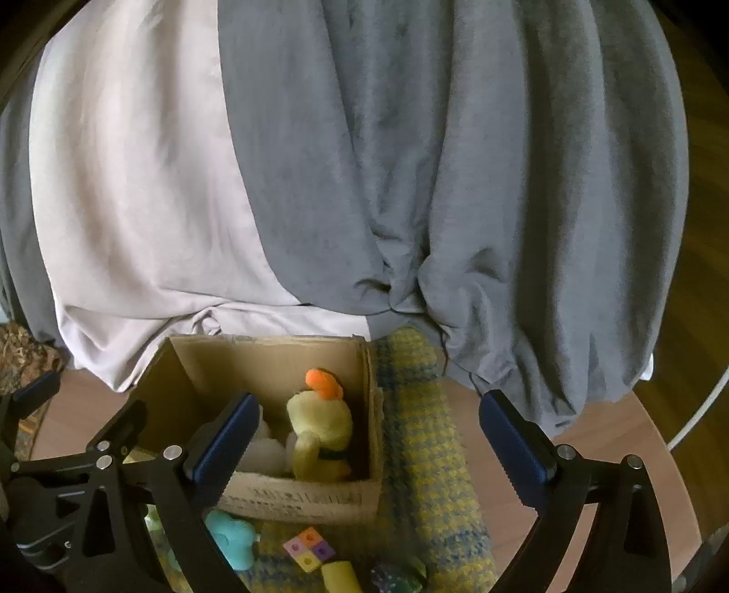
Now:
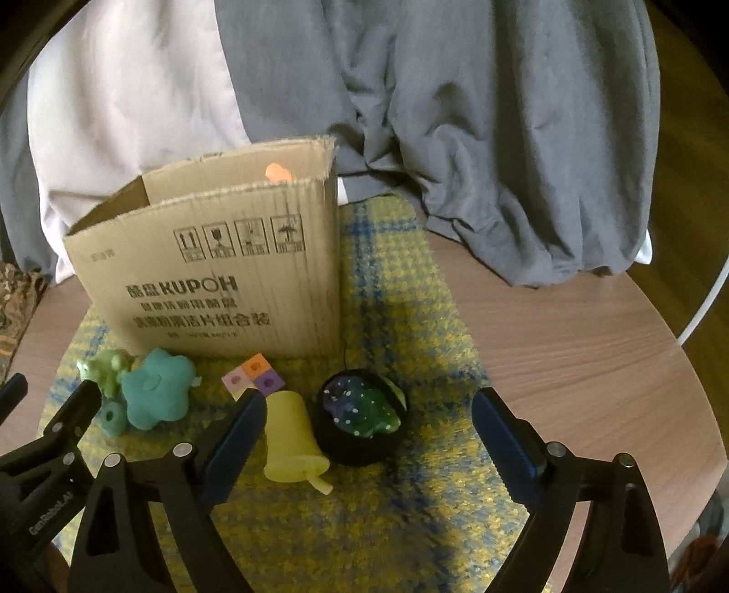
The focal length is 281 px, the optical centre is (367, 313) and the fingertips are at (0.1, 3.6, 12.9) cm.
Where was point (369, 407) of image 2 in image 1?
[404, 584]
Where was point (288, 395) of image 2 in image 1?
[340, 564]
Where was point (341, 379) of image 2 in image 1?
[384, 566]
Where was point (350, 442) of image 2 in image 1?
out of view
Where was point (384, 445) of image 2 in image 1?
out of view
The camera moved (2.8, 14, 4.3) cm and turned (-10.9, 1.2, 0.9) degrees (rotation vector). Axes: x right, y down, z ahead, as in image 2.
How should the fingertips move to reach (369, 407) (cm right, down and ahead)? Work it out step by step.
Match in image 1: (404, 584)
Lens distortion: too large to triangulate
Depth by eye: about 14.5 cm
Right of the camera = (x - centre x) * depth / focal length = (369 - 367) * 14.5 / 281 = 0.1 cm
Down from the camera = (y - centre y) * depth / focal length = (407 - 313) * 14.5 / 281 = 4.9 cm
From the fingertips = (right, down, depth) - fingertips = (0.1, 4.9, 14.5) - (0.1, 3.6, 12.9) = (0.0, 1.3, 1.6) cm
Between the fingers? maybe
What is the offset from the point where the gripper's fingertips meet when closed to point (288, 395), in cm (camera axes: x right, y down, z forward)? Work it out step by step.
Match in image 1: (340, 564)
Lens distortion: too large to triangulate
Depth by eye: about 17.6 cm
Right of the camera: about -5.3 cm
Down from the camera: about 5.4 cm
From the fingertips = (right, down, depth) - fingertips = (-5.3, 5.4, 17.6) - (0.1, 3.6, 12.9) = (-5.4, 1.8, 4.7) cm
Between the fingers? no
